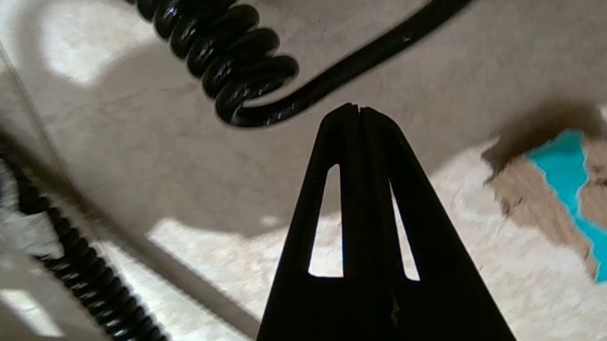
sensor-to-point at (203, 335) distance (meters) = 0.334
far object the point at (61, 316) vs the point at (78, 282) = point at (61, 316)
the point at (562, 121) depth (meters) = 0.210
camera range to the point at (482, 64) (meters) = 0.192
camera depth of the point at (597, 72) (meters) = 0.191
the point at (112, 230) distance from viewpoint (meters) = 0.259
